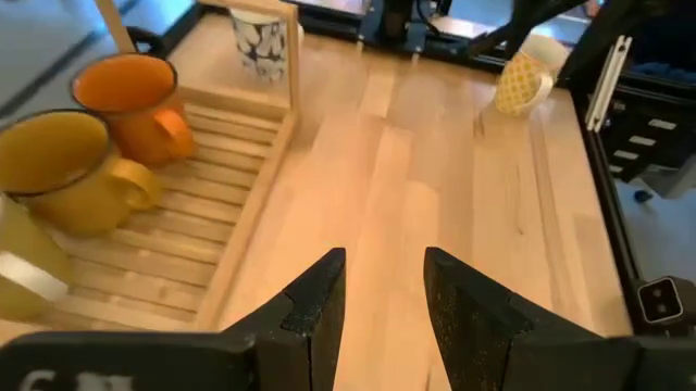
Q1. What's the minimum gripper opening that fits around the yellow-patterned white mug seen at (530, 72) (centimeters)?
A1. About 7.8 centimeters across.

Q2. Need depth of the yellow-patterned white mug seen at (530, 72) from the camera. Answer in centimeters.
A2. Roughly 53.2 centimeters from the viewpoint.

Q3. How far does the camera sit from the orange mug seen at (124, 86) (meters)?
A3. About 0.434 meters from the camera.

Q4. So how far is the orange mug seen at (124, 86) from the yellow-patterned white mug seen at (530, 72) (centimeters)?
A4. I'd say 56.6 centimeters.

